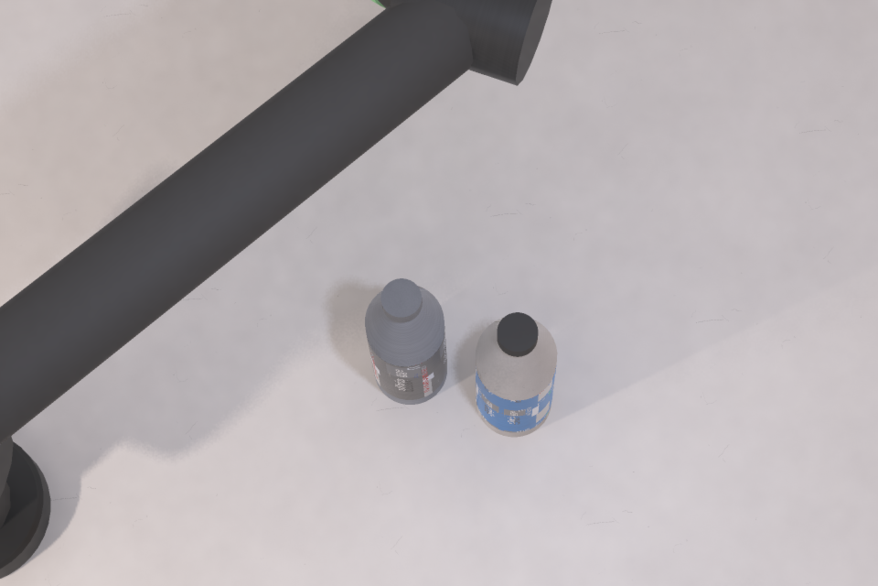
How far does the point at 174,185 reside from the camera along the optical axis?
1284 mm

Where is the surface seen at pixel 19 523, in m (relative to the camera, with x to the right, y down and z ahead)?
(-0.331, 0.181, 1.508)

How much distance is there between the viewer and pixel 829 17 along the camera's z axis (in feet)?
5.476

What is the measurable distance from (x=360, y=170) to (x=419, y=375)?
0.745 ft

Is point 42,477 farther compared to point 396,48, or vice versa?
point 42,477

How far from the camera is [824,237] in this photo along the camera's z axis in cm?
160.5

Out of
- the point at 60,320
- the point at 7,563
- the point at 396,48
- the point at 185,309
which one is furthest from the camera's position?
the point at 185,309

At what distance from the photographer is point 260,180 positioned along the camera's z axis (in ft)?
4.226

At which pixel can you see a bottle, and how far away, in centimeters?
[407,342], 143.0 centimeters

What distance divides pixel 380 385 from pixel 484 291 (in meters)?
0.122

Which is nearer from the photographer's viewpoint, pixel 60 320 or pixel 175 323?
pixel 60 320

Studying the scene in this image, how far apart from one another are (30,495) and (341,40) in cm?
47.6

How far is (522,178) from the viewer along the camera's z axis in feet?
5.342

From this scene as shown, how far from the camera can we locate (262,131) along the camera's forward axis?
4.257 ft

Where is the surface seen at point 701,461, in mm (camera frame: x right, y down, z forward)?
(212, 136, 1547)

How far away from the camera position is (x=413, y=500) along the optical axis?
1542 mm

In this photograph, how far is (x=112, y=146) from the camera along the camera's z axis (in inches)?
64.82

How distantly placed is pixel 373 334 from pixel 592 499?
240 mm
